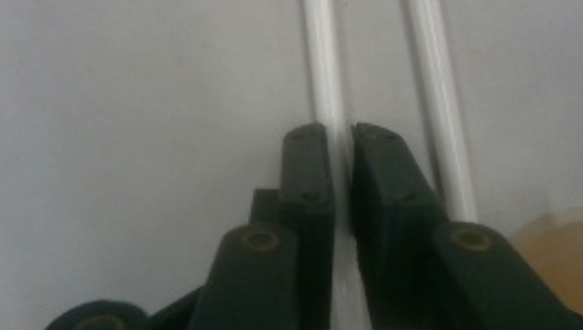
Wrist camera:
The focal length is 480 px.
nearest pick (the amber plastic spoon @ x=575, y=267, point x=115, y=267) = the amber plastic spoon @ x=575, y=267
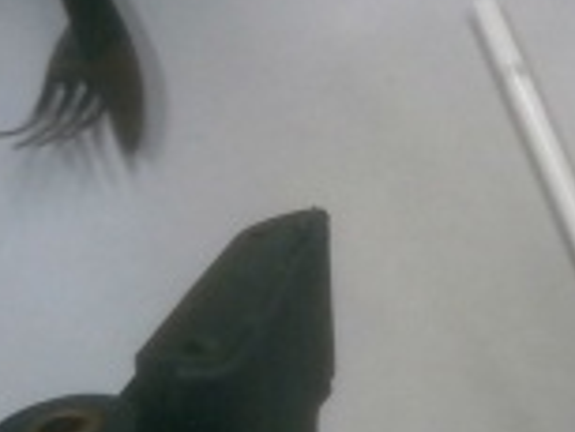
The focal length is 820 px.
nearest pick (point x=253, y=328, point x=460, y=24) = point x=253, y=328
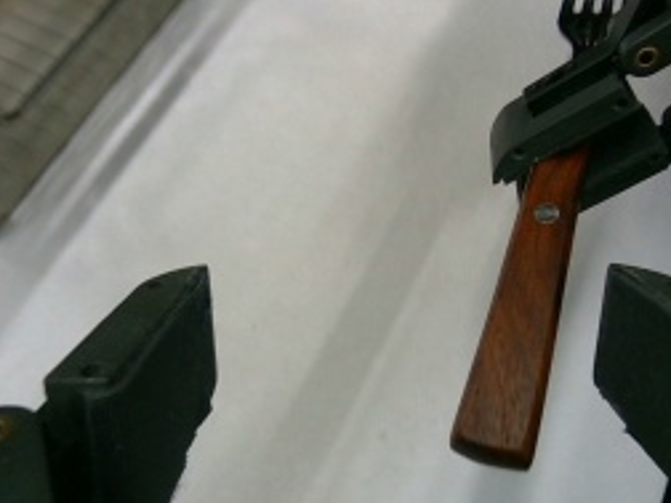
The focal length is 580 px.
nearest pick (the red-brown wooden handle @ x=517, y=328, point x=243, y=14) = the red-brown wooden handle @ x=517, y=328
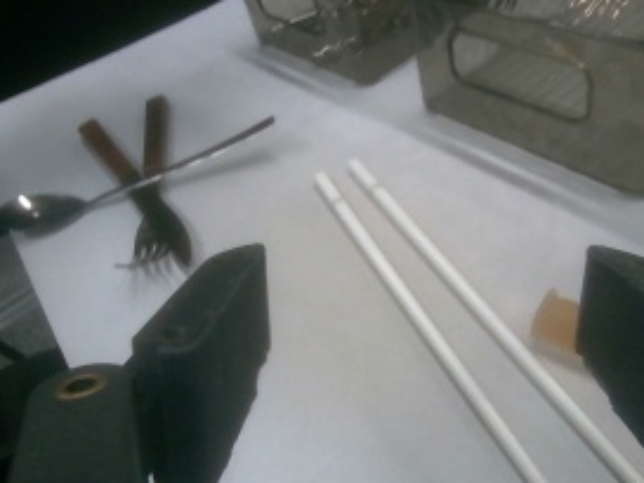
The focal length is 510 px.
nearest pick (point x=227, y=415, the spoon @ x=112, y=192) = point x=227, y=415
